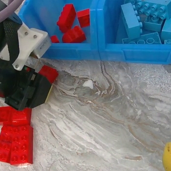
> Along the tool's pointing axis, how far past the tip is the blue bin @ 145,54, in meters? A rough figure will do. Return JSON.
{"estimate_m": 0.23}
> How far must I translate sideways so my jaws align with the blue bin @ 145,54, in meters? A rough figure will do. Return JSON. Count right as positive.
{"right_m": 0.13}
